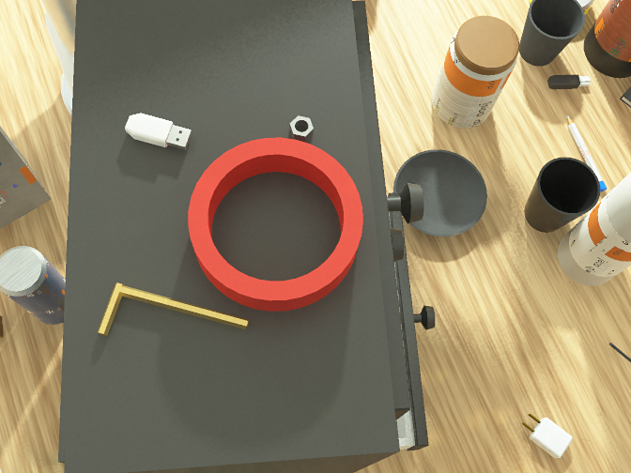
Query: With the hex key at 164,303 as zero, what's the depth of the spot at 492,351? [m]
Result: 0.467 m.
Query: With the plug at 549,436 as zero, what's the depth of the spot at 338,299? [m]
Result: -0.409 m.
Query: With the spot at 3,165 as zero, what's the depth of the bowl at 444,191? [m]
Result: 0.138 m.
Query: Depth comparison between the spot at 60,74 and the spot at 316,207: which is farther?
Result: The spot at 60,74 is deeper.
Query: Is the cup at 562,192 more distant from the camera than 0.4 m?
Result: yes
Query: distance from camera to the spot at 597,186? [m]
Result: Depth: 0.870 m.
